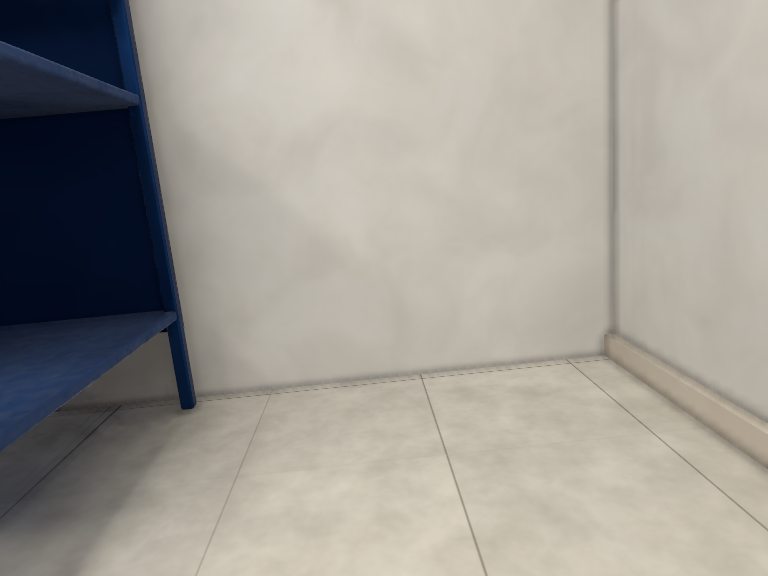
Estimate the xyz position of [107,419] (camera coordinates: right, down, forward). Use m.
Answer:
(-1.034, 0.492, 1.983)

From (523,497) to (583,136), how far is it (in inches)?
53.43

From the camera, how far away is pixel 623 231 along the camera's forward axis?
6.548 ft

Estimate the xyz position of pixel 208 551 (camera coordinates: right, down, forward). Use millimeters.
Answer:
(-395, 593, 1194)

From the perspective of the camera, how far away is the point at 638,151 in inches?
72.25

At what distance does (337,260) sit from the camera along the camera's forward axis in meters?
2.044

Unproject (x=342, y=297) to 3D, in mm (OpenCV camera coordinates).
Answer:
(-162, 37, 2073)

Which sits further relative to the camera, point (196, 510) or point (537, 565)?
point (196, 510)

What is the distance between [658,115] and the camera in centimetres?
169.5

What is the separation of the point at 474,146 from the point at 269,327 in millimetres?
1048

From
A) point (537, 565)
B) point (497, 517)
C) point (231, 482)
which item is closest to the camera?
point (537, 565)

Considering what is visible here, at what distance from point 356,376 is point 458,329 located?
45.2cm

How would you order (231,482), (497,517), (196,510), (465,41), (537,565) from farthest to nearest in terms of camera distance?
(465,41)
(231,482)
(196,510)
(497,517)
(537,565)

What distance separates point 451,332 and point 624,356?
0.653m

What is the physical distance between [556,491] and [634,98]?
1342 millimetres

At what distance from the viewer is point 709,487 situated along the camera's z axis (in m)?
1.258

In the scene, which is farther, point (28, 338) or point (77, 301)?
point (77, 301)

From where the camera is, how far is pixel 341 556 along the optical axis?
1139 millimetres

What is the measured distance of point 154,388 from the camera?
82.97 inches

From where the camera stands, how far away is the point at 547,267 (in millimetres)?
2090

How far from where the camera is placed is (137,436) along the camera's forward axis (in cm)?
181.6

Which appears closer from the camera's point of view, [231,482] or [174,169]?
[231,482]

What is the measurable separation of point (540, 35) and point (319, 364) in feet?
4.876
